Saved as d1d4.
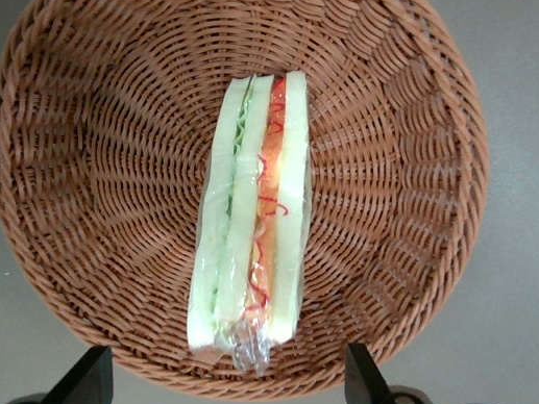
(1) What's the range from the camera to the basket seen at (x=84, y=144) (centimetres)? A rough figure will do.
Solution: about 28 cm
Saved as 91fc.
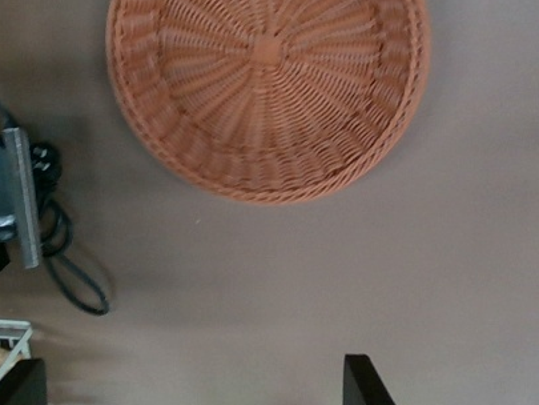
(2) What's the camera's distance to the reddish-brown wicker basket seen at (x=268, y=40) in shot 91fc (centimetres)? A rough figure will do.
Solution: about 49 cm
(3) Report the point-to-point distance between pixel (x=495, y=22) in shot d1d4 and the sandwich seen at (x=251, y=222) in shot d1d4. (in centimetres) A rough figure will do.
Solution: about 20 cm
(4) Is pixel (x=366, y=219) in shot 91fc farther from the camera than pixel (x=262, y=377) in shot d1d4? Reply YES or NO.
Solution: YES
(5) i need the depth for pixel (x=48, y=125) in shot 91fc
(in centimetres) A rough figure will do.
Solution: about 56 cm
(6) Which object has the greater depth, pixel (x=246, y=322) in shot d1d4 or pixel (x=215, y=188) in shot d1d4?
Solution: pixel (x=215, y=188) in shot d1d4
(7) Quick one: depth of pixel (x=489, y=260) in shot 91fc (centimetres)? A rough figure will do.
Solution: about 60 cm
